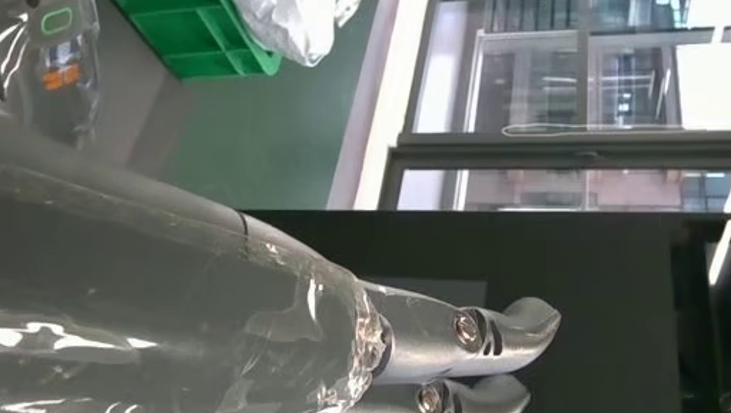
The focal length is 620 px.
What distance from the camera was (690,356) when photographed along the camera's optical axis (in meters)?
0.290

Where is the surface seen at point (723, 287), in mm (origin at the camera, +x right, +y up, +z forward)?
(185, -42, 302)

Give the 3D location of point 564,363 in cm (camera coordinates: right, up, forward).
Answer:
(10.2, -8.1, 30.7)

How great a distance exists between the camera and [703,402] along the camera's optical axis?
27.9 cm

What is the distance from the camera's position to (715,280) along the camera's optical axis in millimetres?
305

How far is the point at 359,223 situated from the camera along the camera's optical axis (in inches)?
15.33

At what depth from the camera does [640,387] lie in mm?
290

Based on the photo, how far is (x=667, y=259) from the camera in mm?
318

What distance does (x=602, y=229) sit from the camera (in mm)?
337

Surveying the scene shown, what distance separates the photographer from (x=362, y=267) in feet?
1.221

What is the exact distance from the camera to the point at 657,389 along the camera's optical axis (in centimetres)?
28.7

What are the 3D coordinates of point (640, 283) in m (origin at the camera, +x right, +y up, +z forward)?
(0.146, -0.041, 0.316)
